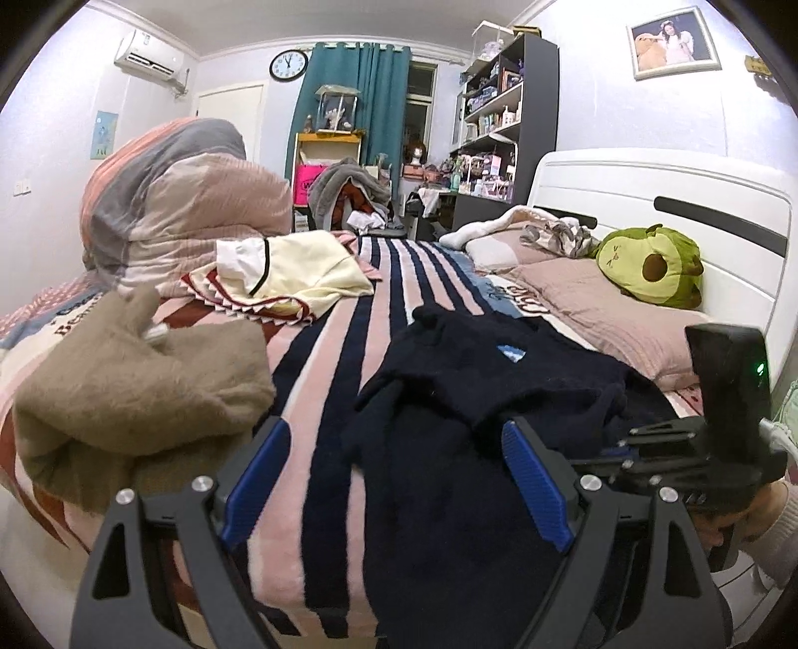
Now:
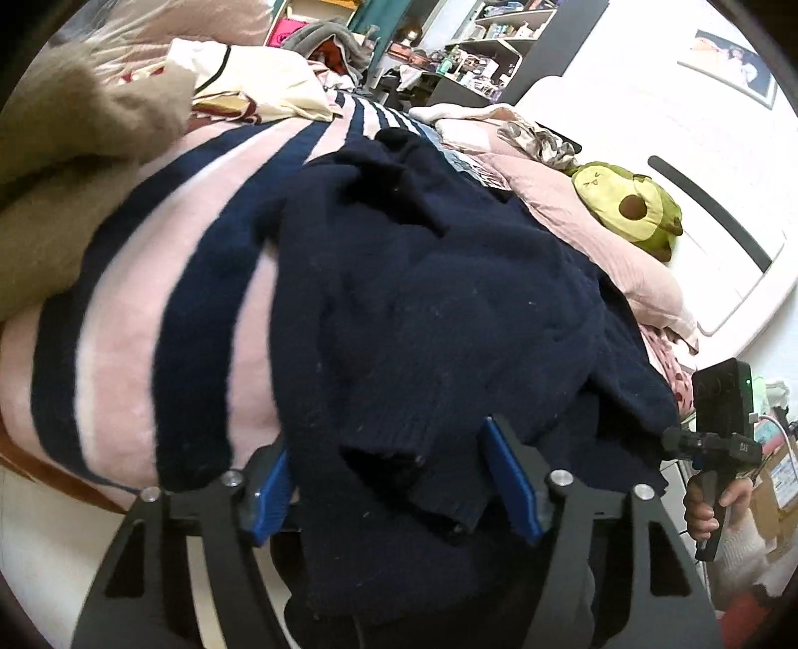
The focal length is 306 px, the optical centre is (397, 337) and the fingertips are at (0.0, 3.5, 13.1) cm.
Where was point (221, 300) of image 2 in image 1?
[335, 508]
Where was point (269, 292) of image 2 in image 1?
[362, 498]
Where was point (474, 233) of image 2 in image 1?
[495, 411]
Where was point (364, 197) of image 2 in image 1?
[410, 400]
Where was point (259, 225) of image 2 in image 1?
[345, 455]
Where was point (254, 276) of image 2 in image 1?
[350, 488]
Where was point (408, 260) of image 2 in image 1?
[449, 456]
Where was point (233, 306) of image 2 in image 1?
[343, 511]
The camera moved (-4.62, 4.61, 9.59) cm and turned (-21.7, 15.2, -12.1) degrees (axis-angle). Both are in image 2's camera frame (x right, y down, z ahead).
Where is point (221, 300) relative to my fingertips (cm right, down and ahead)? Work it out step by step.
In image 1: (335, 508)
Lens distortion: too large to triangulate
Depth ≈ 11.2 cm
Right of the camera ≈ -7.3 cm
Down from the camera ≈ -1.5 cm
From the fingertips = (right, down, depth) − fingertips = (-7.3, -1.5, 11.2) − (0.0, 3.5, 13.1) = (-7.3, -5.0, -1.9) cm
Would the fingertips close on that exact spot? no
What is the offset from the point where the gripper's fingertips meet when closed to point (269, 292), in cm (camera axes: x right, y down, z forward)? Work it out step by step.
In image 1: (362, 498)
Lens distortion: too large to triangulate
Depth ≈ 12.6 cm
Right of the camera ≈ -5.6 cm
Down from the camera ≈ -2.0 cm
From the fingertips = (right, down, depth) − fingertips = (-5.6, -2.0, 12.6) − (0.0, 3.5, 13.1) = (-5.6, -5.5, -0.5) cm
Would the fingertips close on that exact spot? no
